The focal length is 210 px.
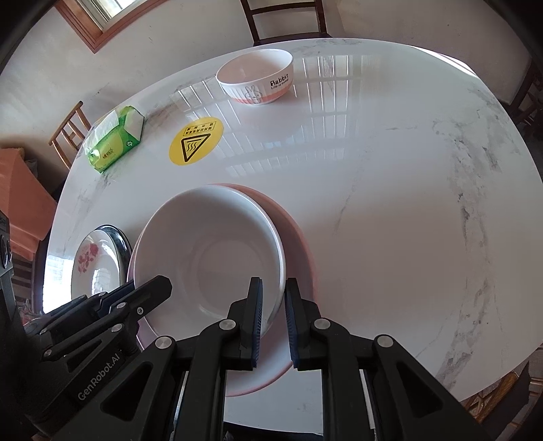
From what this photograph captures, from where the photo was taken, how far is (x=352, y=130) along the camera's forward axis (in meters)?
0.23

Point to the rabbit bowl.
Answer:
[256, 80]

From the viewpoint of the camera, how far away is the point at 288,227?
0.449ft

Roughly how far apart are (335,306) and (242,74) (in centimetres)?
35.5

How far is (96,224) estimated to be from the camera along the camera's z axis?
303 mm

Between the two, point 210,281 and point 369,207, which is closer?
point 210,281

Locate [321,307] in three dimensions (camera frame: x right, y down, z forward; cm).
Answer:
(4.8, 7.2, 18.3)

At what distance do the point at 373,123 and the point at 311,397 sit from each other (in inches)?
13.02

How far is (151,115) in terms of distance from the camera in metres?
0.36

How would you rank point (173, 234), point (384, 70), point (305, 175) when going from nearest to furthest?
point (173, 234) < point (305, 175) < point (384, 70)

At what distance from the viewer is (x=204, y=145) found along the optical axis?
28.1 cm

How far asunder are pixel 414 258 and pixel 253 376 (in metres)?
0.18

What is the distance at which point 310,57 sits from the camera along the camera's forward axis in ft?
1.01

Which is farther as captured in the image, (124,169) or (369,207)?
(124,169)

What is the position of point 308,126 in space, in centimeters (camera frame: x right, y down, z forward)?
(5.0, -13.7, 24.8)

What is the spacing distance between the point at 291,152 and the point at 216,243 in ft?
0.48

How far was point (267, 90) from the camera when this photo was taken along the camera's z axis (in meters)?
0.23

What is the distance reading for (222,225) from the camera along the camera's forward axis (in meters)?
0.16
